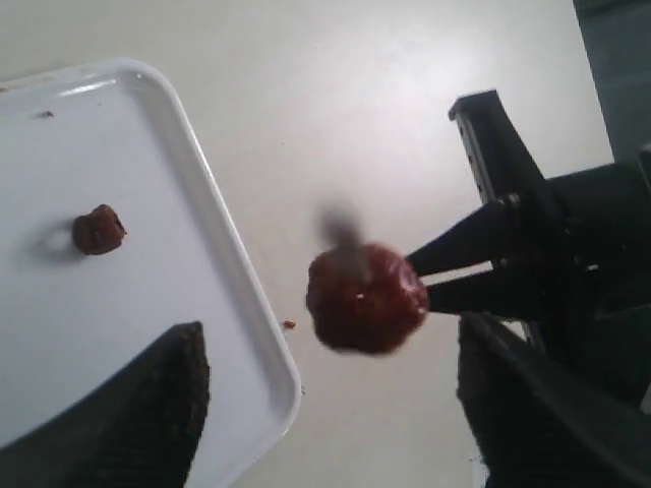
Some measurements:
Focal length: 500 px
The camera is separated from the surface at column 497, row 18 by 57.0 cm.
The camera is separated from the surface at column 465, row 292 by 22.0 cm.
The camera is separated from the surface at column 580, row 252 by 20.1 cm.
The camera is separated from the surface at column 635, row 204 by 19.9 cm.
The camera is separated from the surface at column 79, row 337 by 26.9 cm.
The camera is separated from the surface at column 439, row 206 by 48.4 cm.
